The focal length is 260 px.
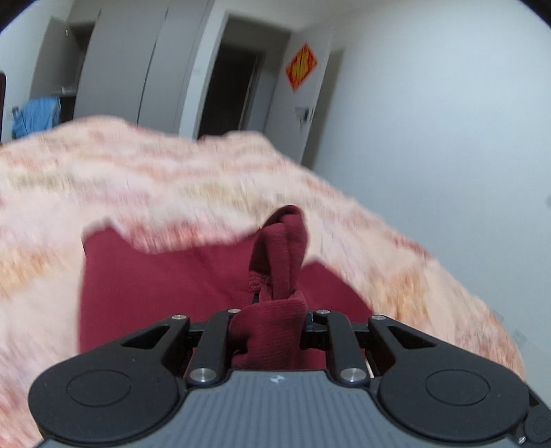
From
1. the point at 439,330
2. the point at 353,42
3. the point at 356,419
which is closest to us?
the point at 356,419

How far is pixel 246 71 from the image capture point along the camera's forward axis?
11.747ft

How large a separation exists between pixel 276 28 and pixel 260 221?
299.1 centimetres

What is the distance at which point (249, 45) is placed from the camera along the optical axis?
3125 mm

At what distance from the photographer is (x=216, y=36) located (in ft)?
6.701

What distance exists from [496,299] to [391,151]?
1.255 m

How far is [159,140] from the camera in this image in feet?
3.726

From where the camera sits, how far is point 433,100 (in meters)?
1.297

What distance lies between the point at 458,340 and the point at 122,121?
1811 mm

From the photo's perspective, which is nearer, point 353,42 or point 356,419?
point 356,419

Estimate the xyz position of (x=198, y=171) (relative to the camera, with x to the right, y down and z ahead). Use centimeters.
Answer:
(-23.0, -19.1, 67.9)

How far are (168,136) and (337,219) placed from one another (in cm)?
119.4

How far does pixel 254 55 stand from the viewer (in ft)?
11.303

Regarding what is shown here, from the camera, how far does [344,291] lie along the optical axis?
0.282 meters

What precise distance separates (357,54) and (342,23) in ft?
2.290

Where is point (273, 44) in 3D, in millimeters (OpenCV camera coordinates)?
(-95, -2991, 3114)

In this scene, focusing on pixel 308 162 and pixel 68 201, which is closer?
pixel 68 201

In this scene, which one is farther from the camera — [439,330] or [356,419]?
[439,330]

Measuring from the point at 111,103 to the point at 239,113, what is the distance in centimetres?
233.5

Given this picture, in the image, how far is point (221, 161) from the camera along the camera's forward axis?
0.846 metres

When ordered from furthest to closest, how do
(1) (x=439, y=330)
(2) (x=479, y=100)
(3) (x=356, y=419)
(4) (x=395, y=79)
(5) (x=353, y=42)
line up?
1. (5) (x=353, y=42)
2. (4) (x=395, y=79)
3. (2) (x=479, y=100)
4. (1) (x=439, y=330)
5. (3) (x=356, y=419)

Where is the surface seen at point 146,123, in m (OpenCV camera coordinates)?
(-1.396, -1.206, 2.219)

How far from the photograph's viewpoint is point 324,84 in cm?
240.1
